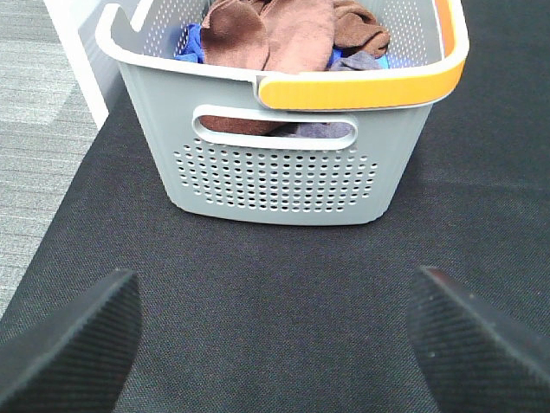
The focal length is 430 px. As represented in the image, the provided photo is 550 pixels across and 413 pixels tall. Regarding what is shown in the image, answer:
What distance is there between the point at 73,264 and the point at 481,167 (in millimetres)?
431

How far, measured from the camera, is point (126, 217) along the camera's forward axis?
43.1 cm

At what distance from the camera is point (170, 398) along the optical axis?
33.4 cm

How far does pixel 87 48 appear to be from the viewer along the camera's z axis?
55.7cm

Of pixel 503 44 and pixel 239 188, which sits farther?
pixel 503 44

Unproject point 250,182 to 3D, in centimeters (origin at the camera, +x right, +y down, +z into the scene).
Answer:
(-2.1, -2.1, 37.0)

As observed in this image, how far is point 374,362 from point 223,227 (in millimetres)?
183

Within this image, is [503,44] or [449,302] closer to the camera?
[449,302]

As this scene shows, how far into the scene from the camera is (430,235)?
1.385 feet

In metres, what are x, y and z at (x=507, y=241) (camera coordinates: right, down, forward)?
(0.224, 0.033, 0.418)

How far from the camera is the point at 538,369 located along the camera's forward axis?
7.2cm

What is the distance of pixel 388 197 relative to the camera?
1.313ft

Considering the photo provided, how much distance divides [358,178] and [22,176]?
1395 millimetres

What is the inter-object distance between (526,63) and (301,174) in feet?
1.415

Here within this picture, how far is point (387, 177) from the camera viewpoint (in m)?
0.367

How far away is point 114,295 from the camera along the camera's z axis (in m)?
0.102

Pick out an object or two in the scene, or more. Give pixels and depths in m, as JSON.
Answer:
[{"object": "reddish-brown towel", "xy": [274, 35], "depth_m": 0.488}, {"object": "grey perforated basket", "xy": [275, 183], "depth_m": 0.370}, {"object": "darker brown cloth", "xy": [361, 31], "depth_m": 0.520}]

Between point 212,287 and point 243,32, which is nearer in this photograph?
point 212,287
